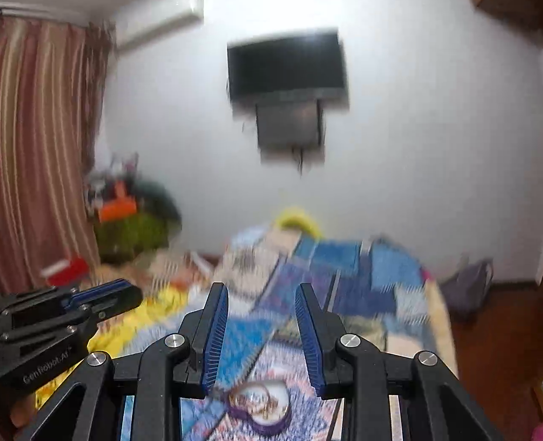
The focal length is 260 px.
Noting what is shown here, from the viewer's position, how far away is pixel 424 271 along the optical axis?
0.848 m

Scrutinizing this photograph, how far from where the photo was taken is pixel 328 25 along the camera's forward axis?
1.318m

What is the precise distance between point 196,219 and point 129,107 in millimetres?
1178

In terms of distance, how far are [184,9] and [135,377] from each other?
2172 millimetres

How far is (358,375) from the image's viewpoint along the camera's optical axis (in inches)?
2.45

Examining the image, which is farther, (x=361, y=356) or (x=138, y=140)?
(x=138, y=140)

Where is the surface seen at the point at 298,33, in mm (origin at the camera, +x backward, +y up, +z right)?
(-1327, 1168, 186)

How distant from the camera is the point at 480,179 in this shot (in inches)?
50.95

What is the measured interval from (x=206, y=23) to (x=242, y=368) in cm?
211.4

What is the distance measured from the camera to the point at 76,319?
0.118 m

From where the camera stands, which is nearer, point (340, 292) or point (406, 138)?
point (340, 292)

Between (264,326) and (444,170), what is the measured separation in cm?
146.8

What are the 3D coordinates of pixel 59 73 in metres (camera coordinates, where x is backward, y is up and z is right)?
(-1.313, 1.199, -1.668)

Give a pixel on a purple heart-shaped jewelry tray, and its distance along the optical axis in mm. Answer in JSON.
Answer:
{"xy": [262, 406], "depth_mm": 318}

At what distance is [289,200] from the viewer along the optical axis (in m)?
1.722

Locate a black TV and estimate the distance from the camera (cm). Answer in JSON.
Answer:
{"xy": [288, 68], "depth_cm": 141.4}

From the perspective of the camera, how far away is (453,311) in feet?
3.946

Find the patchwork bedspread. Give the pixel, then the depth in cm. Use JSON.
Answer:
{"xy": [355, 286], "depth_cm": 81.8}

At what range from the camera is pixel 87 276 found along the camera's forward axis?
1091 millimetres
